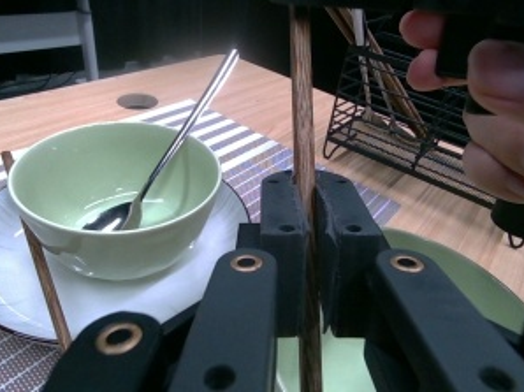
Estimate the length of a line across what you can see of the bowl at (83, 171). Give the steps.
Physical span ~ 10.8 cm
Edge pixels: (14, 201), (213, 201)
Span in the image = 213 - 14 = 199 px
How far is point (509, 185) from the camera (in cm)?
14.3
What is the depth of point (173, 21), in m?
2.34
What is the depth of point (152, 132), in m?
0.28
